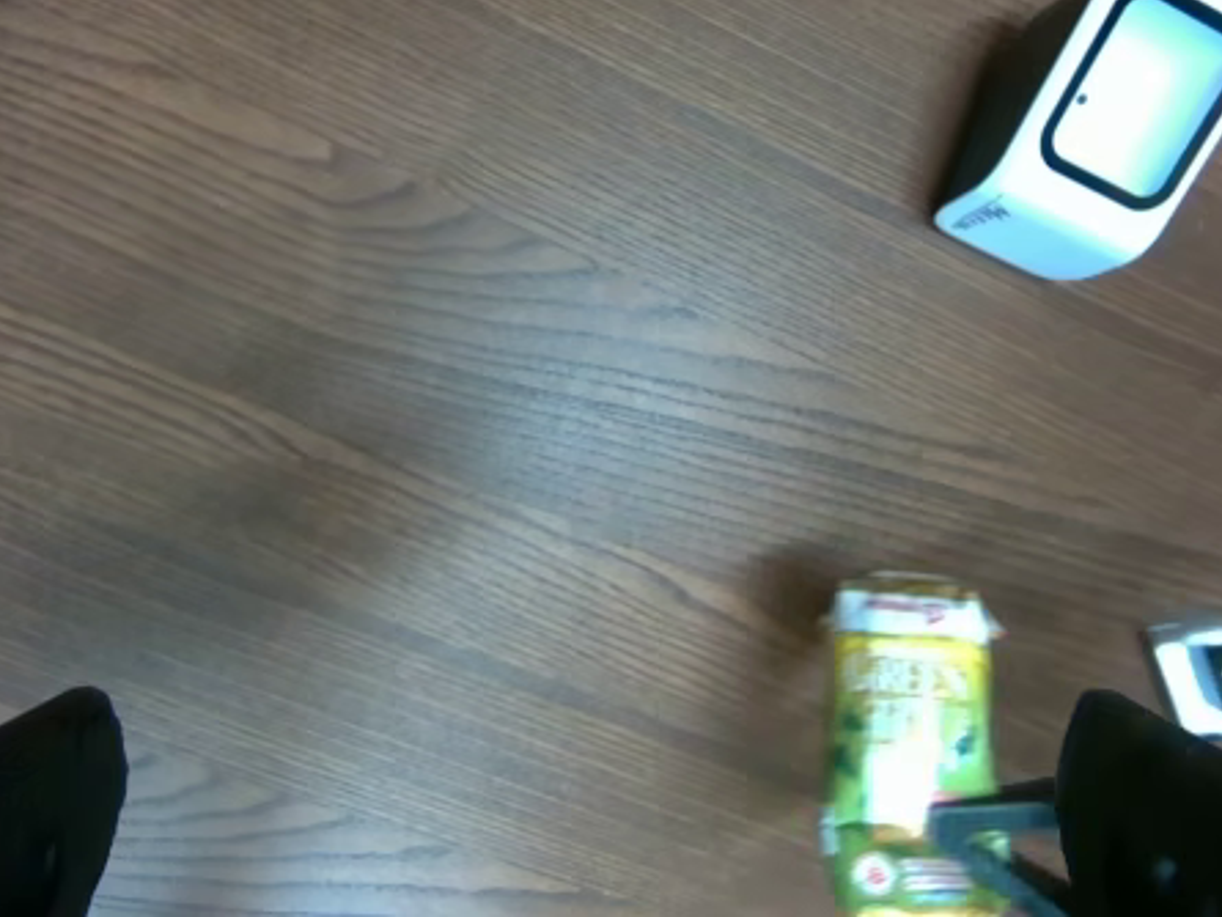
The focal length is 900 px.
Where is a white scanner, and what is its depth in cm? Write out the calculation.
Location: (1108, 122)
Edges: (1002, 61), (1193, 180)
Size in pixels = sqrt((1193 - 1002)^2 + (180 - 61)^2) = 225 px
True size: about 10.4 cm
Distance from the camera = focal length * true size / size in pixels = 900 * 10.4 / 225 = 41.6 cm
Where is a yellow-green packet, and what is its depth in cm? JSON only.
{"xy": [907, 737], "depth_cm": 33.8}
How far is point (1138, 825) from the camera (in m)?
0.07
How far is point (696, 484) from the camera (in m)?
0.44
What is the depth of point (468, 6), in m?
0.41
